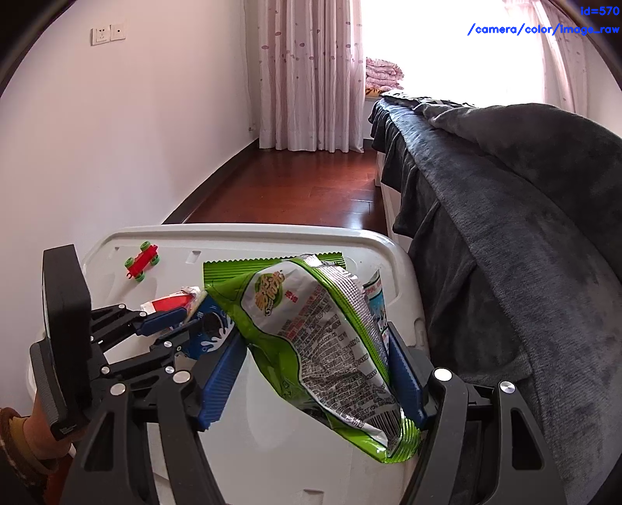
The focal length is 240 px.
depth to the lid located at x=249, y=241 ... 368 mm
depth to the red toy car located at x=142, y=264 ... 317 mm
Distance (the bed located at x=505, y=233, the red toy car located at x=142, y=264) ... 474 mm
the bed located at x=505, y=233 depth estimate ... 156 mm
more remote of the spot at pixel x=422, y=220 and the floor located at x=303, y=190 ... the floor located at x=303, y=190
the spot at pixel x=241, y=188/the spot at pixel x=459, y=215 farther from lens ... the spot at pixel x=241, y=188
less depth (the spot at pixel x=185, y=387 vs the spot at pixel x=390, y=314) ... the spot at pixel x=185, y=387
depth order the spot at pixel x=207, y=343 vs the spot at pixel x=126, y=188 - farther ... the spot at pixel x=126, y=188
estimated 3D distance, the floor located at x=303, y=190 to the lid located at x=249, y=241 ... 970 mm
